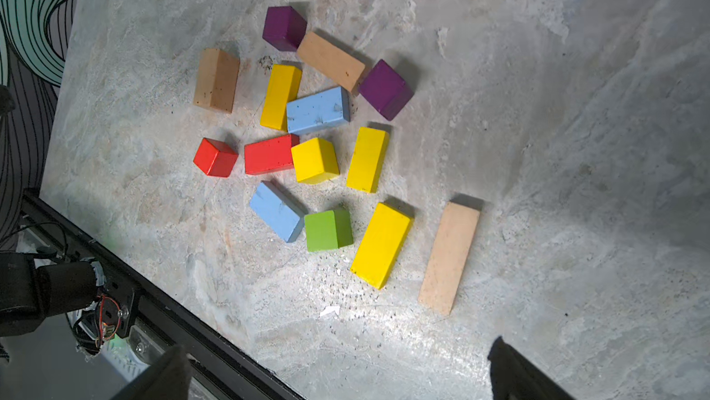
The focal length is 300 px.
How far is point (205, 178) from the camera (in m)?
0.358
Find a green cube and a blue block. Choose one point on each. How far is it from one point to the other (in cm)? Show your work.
Green cube: pixel (329, 225), depth: about 25.6 cm
Blue block: pixel (314, 112), depth: about 28.2 cm
Offset in the image plane: about 9.6 cm
Depth offset = 28.2 - 25.6 = 2.6 cm
Total distance = sqrt(offset in the image plane^2 + depth offset^2) = sqrt(9.6^2 + 2.6^2) = 9.9 cm
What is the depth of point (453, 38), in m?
0.246
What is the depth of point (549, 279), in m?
0.208
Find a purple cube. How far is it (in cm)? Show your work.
Pixel: (386, 90)
Opposite edges: (368, 75), (403, 107)
Size in pixels = sqrt((403 - 368)^2 + (107 - 75)^2) = 47 px
Actual size: about 3.8 cm
Distance from the camera = focal length * actual size / size in pixels = 300 * 3.8 / 47 = 24.3 cm
